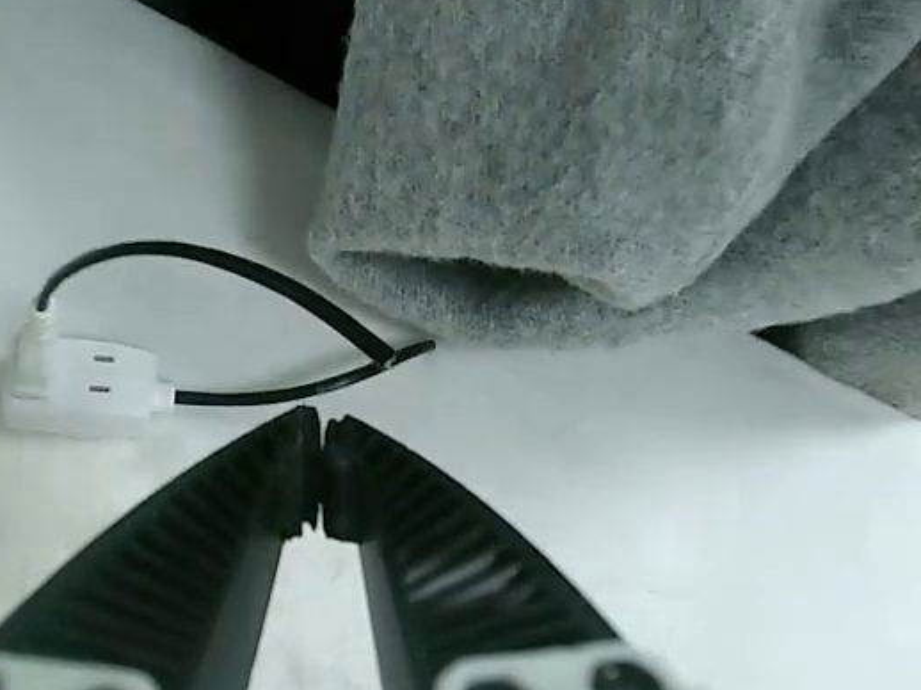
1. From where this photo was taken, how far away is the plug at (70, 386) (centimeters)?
26.3
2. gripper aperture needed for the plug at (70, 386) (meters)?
0.033
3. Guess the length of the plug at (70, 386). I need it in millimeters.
51
